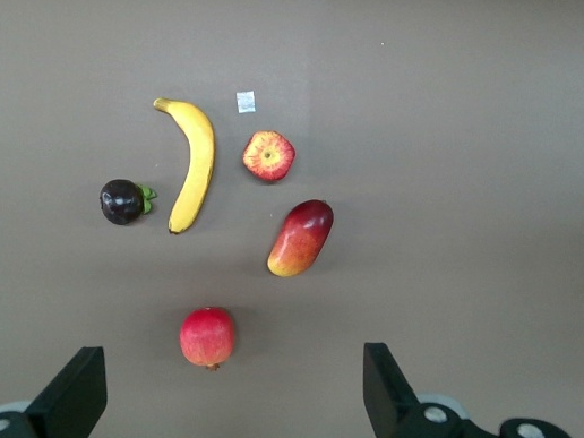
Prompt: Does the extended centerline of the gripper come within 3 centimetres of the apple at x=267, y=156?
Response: no

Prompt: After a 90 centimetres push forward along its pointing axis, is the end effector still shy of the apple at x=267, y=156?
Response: no

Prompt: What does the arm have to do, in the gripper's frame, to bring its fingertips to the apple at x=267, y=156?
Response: 1.3 centimetres to the right, 6.8 centimetres up, 42.3 centimetres forward

